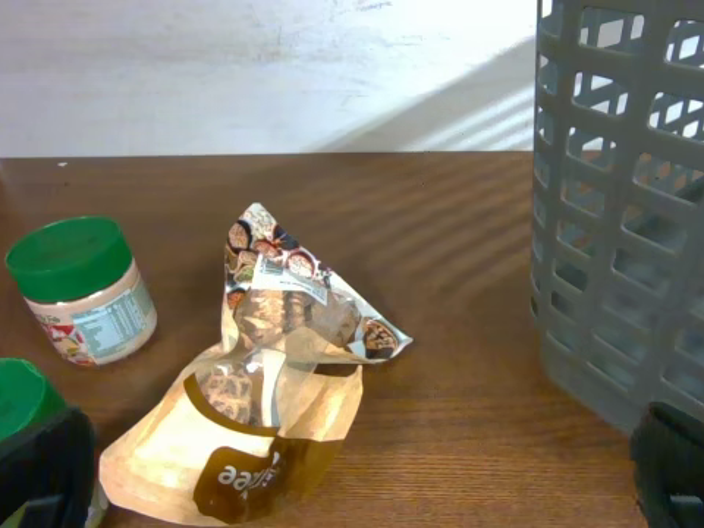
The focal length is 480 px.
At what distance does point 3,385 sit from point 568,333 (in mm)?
278

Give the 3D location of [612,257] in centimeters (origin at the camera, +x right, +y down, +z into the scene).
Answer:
(11.7, -0.3, 20.5)

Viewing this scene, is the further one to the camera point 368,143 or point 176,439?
point 368,143

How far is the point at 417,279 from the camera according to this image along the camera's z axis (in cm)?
39.6

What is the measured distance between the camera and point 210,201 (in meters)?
0.54

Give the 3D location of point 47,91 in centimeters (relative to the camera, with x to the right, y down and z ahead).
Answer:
(-37.4, -21.3, 62.0)

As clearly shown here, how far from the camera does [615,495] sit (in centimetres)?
23.6

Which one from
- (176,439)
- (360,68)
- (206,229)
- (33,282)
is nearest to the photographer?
(176,439)

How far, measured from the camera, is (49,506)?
0.09 meters

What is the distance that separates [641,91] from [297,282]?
21.5 cm

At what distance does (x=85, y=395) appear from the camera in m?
0.33

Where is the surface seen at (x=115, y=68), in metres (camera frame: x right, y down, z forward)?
(-0.281, -0.233, 0.591)

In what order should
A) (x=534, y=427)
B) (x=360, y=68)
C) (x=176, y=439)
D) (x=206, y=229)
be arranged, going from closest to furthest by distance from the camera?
(x=176, y=439) < (x=534, y=427) < (x=206, y=229) < (x=360, y=68)

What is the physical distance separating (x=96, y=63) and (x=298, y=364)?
0.51 meters

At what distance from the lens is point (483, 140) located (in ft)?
1.94

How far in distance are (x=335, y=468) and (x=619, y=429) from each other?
0.17 m

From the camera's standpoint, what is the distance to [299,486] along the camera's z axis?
22.1 centimetres

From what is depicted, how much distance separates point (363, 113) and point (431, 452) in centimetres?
43.5

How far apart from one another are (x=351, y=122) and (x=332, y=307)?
351mm

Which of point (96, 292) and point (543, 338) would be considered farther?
point (96, 292)

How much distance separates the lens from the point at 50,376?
344 millimetres

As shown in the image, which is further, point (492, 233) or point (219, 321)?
point (492, 233)

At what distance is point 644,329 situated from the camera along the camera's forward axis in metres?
0.21
